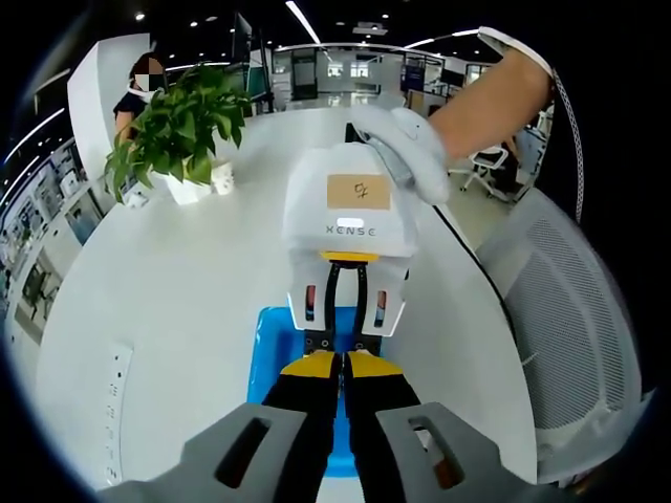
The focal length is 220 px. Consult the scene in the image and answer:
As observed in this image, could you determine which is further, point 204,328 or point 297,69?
point 297,69

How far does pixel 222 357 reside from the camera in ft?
0.73

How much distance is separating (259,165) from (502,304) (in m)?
0.69

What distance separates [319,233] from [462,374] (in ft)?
0.81

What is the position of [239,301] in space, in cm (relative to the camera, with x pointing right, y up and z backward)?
(-14.0, -6.8, -28.3)

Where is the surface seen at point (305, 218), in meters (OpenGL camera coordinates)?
(-0.015, 0.015, -0.094)

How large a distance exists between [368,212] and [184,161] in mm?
476

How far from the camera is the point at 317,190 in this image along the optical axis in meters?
0.09

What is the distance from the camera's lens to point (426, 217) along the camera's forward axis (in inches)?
16.16

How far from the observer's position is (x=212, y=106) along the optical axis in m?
0.33

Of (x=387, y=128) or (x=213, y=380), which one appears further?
(x=213, y=380)

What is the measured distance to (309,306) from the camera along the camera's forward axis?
155 millimetres

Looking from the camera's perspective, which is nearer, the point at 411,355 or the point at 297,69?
the point at 411,355

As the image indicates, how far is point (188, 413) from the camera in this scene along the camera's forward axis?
6.44 inches

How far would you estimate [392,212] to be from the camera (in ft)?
0.29

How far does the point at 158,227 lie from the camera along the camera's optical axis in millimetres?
410

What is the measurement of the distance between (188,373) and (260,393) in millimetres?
122
